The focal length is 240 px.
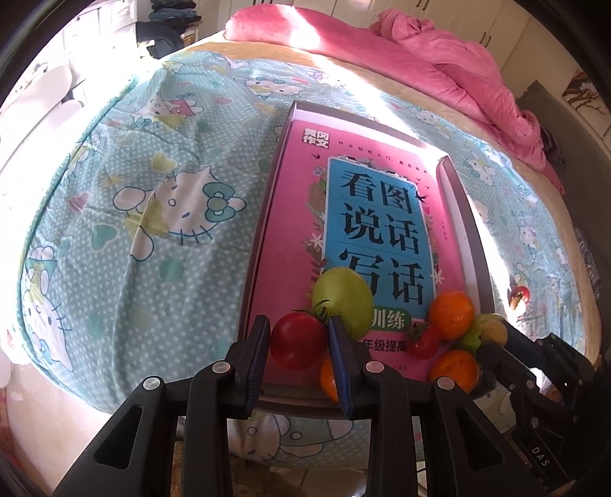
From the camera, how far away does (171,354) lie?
0.435 feet

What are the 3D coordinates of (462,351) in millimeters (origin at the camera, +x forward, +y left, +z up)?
(145, -128, -71)

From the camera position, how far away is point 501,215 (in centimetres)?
31.0

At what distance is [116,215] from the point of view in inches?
6.19

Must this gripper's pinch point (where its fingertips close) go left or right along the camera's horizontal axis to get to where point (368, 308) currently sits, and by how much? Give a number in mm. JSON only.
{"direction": "right", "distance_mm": 42}

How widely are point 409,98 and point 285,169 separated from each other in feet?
1.536

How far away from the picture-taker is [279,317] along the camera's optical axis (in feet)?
0.525

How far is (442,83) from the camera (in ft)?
1.609

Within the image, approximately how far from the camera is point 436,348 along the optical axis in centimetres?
15.0

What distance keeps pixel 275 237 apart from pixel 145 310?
115 mm

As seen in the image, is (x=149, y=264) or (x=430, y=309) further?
(x=430, y=309)

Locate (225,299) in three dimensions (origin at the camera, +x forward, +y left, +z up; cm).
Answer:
(15.6, 5.2, -2.6)

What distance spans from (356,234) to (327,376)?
12.3 centimetres

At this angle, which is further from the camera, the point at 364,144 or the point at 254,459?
the point at 364,144

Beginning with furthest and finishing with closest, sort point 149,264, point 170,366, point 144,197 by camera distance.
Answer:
point 144,197 → point 149,264 → point 170,366

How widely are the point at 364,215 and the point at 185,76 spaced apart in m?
0.372

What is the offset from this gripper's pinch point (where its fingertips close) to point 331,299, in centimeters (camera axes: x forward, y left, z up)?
(0.6, -1.8, 1.3)

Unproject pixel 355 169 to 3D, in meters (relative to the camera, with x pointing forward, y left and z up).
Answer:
(0.241, -0.060, 0.101)

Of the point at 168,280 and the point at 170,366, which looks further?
the point at 168,280

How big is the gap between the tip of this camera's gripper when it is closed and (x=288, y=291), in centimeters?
4.2

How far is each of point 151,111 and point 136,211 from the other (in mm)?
156

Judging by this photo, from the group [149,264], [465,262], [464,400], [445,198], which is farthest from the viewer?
[445,198]

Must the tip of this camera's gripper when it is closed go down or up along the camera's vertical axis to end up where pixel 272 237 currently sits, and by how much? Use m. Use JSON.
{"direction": "up", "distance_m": 0.054}

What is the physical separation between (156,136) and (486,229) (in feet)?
1.509

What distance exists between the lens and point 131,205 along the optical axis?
0.543ft

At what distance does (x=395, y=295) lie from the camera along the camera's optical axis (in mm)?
185

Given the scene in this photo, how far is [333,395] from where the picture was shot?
0.122m
